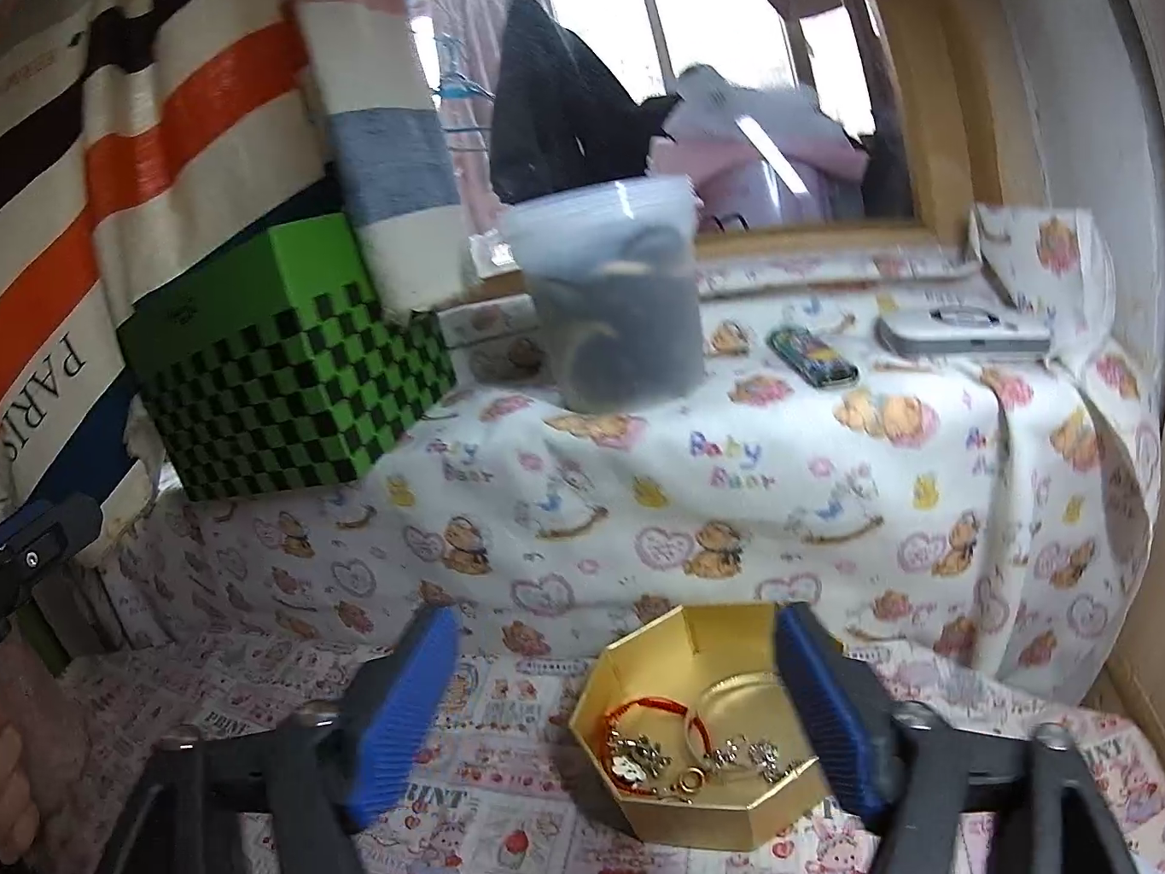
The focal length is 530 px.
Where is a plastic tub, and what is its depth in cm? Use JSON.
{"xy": [605, 258], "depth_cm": 21.1}
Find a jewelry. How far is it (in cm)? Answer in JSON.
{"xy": [633, 762], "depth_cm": 21.8}
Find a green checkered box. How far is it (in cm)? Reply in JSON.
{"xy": [268, 365], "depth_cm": 21.4}
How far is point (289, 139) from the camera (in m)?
0.262
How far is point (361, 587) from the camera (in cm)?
31.0
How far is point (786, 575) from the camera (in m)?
0.257
